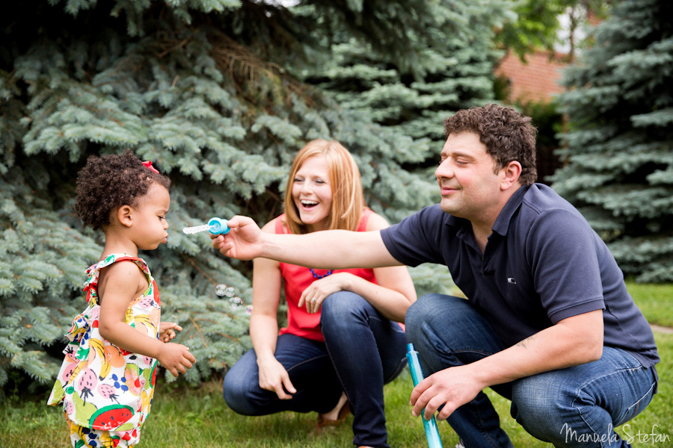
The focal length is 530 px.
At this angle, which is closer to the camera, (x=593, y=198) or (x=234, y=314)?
(x=234, y=314)

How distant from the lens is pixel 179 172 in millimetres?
3188

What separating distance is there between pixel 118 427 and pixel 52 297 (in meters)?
1.13

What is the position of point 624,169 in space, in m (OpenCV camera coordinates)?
(3.57, -0.67, 6.61)

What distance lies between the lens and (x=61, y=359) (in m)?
2.69

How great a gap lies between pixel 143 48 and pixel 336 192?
1670mm

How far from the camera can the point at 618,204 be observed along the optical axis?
6.33 m

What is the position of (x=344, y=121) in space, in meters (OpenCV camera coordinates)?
(0.06, -0.72, 3.76)

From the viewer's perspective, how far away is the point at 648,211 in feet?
20.7

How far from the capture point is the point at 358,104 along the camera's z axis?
7.04 meters

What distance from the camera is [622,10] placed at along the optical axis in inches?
278

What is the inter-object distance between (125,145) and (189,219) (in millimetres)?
521

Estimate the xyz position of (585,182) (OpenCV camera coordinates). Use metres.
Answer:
(3.11, -0.52, 6.68)

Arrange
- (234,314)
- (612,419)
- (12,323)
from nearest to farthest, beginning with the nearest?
1. (612,419)
2. (12,323)
3. (234,314)

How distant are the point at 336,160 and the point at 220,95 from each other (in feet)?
3.75

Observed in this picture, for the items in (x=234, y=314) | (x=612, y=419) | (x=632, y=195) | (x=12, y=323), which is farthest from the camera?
(x=632, y=195)

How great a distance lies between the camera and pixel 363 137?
146 inches

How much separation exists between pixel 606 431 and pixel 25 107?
119 inches

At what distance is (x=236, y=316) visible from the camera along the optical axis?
2871 mm

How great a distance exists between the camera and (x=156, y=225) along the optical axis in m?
1.83

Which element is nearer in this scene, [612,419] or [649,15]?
[612,419]

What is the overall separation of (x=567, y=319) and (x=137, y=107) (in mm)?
2473

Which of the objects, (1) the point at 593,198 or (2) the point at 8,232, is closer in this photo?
(2) the point at 8,232
